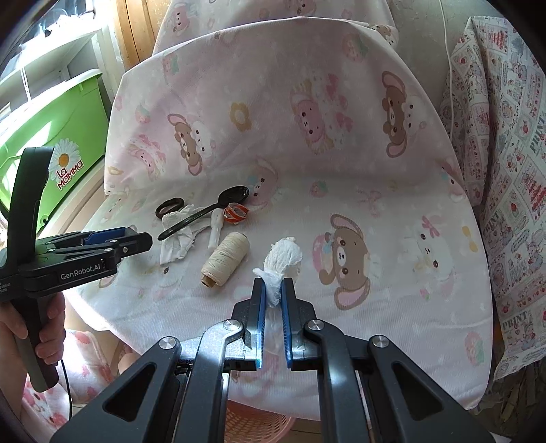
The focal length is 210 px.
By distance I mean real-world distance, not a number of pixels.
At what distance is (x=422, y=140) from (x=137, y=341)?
0.377 m

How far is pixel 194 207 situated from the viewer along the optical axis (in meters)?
0.251

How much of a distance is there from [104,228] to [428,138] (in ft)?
1.574

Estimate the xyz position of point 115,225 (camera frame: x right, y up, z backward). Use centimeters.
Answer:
(-24.3, 0.6, -25.7)

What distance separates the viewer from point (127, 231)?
0.201 meters

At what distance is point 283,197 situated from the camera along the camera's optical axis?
0.241 m

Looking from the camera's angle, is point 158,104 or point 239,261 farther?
point 158,104

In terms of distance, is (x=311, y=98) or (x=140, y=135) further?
(x=140, y=135)

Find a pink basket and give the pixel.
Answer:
[259, 423]

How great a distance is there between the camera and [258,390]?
0.115 meters

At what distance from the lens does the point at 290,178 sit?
0.258m

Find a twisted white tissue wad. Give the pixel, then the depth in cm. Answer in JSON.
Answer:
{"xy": [283, 261], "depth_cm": 14.3}

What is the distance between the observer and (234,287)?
6.83 inches

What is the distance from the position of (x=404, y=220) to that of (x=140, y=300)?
0.288 m

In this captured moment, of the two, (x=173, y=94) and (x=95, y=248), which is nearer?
(x=95, y=248)

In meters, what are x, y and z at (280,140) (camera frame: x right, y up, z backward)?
(0.009, 0.103, -0.226)

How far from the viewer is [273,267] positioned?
5.53 inches

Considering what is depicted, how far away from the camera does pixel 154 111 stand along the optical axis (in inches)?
8.34

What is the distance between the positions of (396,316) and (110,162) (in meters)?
0.448
